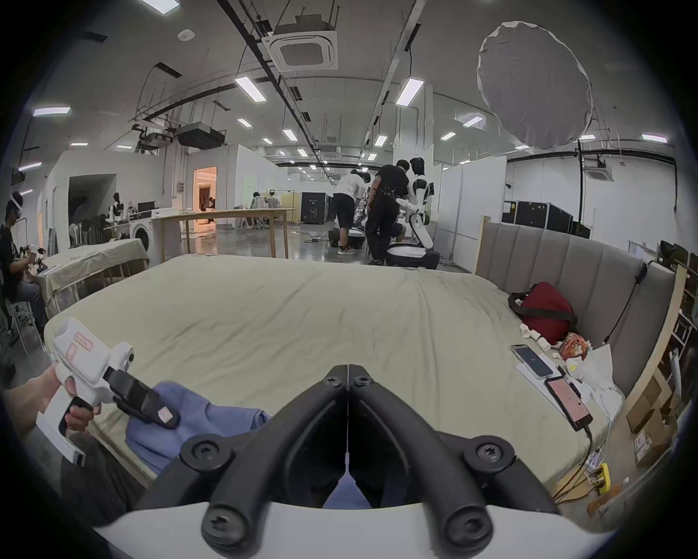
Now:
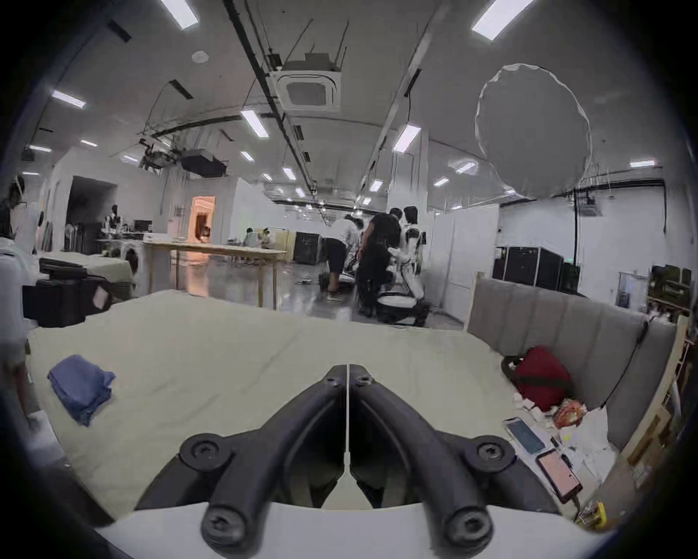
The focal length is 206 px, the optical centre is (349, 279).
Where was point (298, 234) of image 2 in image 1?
[304, 194]
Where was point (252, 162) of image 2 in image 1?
[250, 128]
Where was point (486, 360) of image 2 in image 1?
[493, 297]
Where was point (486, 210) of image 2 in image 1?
[494, 161]
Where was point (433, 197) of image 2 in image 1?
[440, 151]
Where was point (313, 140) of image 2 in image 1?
[312, 99]
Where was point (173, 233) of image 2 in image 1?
[178, 207]
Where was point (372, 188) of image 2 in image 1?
[377, 143]
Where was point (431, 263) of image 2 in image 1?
[440, 216]
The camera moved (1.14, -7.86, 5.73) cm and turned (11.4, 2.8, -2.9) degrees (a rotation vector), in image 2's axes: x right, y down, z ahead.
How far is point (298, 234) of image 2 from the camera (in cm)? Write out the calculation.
Same point in image 1: (304, 194)
Lens distortion: small
Corrected for the turn = (304, 194) rotated by (-11.4, -2.8, 2.9) degrees = (299, 236)
Disparity in y = 236 - 234 = 2 px, too small to triangulate
Depth by eye ≈ 784.1 cm
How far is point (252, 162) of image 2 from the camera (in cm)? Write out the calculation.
Same point in image 1: (250, 128)
Lens distortion: too large to triangulate
Depth by eye ≈ 665.3 cm
